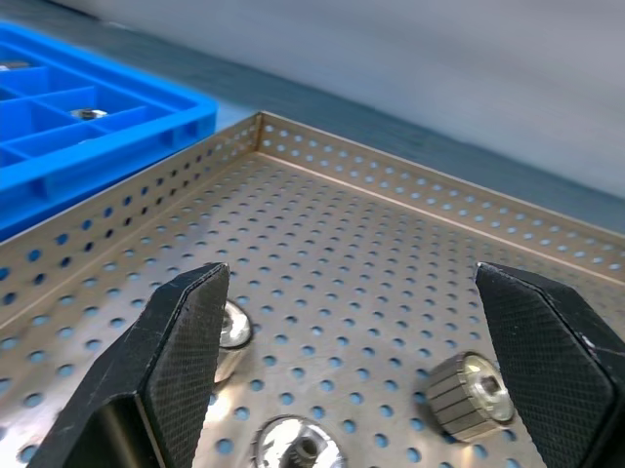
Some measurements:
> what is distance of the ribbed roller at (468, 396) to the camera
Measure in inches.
Maybe 6.3 in.
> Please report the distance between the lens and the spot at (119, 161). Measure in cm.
I'd estimate 22.5 cm.
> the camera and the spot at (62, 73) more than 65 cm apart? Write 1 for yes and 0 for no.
0
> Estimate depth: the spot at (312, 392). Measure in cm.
Around 17.6 cm.
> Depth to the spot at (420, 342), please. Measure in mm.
215 mm, roughly.
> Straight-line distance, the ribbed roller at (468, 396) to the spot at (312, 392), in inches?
They're about 2.6 in apart.
